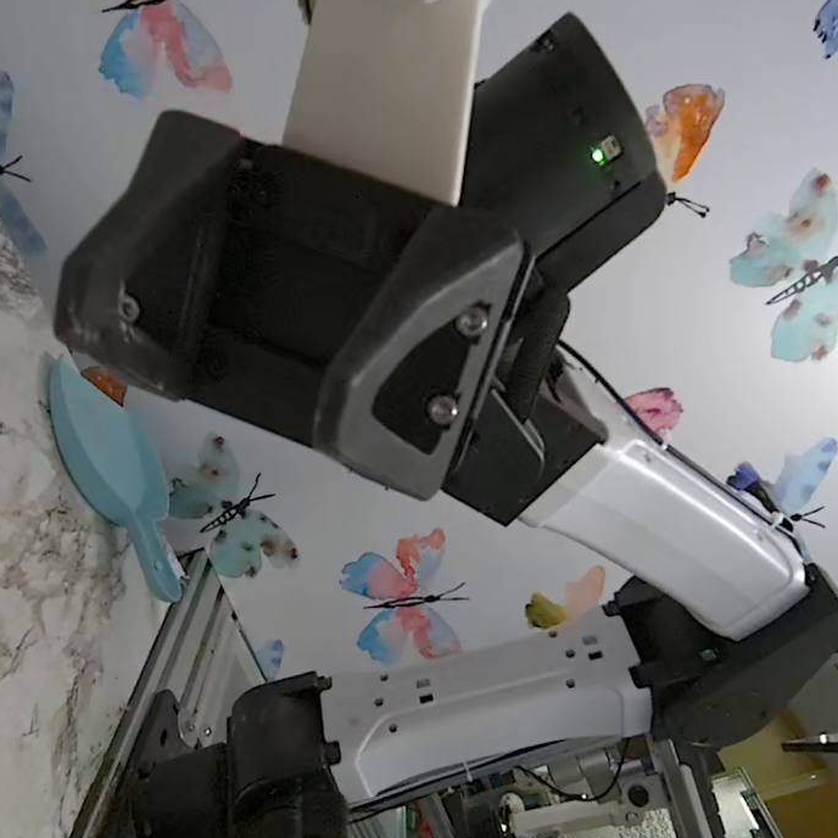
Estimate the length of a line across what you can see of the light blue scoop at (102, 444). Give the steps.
Real span ≈ 20.2 cm
Opposite edges: (57, 361), (181, 588)
Apparent span = sqrt((181 - 57)^2 + (588 - 361)^2) = 259 px
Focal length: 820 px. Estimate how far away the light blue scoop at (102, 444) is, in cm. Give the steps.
Depth = focal length * real span / apparent span = 820 * 20.2 / 259 = 64.0 cm
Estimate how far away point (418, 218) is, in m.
0.181
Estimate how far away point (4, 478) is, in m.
0.566
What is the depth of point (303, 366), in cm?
19.9
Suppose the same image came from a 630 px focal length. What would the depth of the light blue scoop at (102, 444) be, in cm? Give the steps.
Depth = focal length * real span / apparent span = 630 * 20.2 / 259 = 49.1 cm
